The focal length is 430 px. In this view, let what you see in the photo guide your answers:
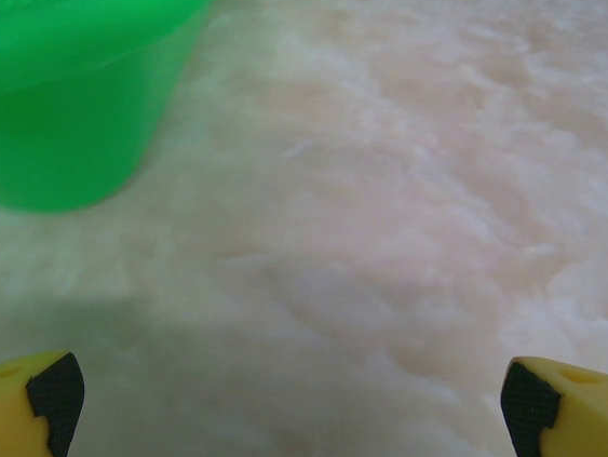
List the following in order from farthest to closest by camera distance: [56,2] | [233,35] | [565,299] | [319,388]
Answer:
[233,35], [565,299], [319,388], [56,2]

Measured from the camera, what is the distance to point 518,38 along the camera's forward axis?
293mm

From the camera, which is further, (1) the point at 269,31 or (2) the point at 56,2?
(1) the point at 269,31

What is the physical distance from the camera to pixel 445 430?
5.56 inches

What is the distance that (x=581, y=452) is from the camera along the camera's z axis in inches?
2.85

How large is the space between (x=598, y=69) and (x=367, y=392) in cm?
28.1

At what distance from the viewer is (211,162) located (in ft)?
0.605

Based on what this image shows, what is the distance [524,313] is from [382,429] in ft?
0.254

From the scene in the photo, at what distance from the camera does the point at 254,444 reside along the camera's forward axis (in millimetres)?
128

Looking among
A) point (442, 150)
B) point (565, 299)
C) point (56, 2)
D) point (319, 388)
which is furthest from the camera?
point (442, 150)

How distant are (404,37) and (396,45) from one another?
1.2cm

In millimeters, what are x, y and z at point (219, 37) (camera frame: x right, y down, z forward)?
(-47, -108, 235)

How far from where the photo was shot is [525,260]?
0.613 ft

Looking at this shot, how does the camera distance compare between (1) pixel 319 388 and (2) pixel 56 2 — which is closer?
(2) pixel 56 2

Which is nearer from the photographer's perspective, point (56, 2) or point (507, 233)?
point (56, 2)

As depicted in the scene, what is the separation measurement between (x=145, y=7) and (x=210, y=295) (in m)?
0.098

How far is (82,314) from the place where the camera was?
5.48 inches

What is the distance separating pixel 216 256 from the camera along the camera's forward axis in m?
0.160

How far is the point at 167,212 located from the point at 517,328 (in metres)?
0.144

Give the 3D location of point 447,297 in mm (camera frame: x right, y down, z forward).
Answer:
(56, 27, 169)

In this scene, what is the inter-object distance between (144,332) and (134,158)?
66 mm

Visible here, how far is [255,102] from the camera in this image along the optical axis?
0.211 metres

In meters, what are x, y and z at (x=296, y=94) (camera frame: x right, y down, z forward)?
(-0.004, -0.070, 0.220)
